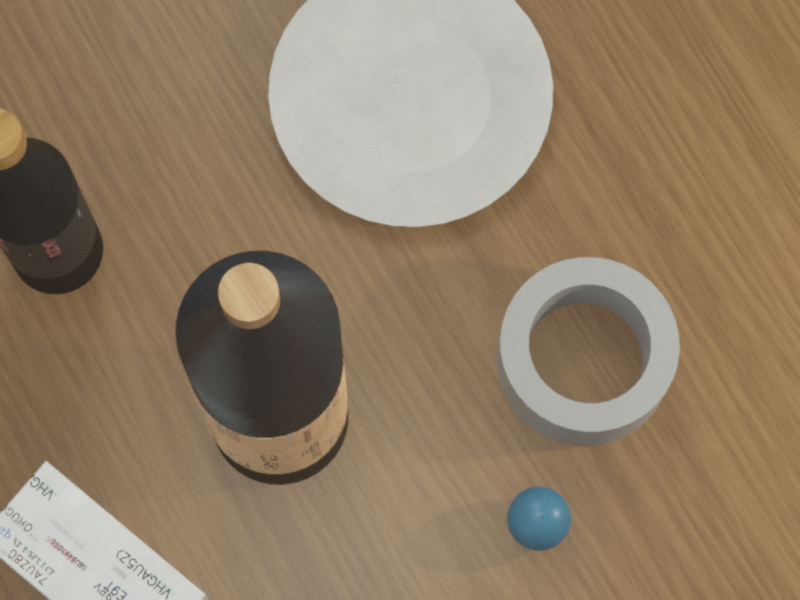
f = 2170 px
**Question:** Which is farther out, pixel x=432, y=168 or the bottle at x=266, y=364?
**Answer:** pixel x=432, y=168

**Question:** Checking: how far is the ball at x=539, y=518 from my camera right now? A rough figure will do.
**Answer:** 1.3 m

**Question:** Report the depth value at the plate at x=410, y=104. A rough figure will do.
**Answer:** 1.4 m

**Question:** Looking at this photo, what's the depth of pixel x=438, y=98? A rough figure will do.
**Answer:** 1.4 m

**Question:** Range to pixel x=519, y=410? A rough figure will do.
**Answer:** 1.4 m

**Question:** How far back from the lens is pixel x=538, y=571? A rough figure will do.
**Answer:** 1.4 m

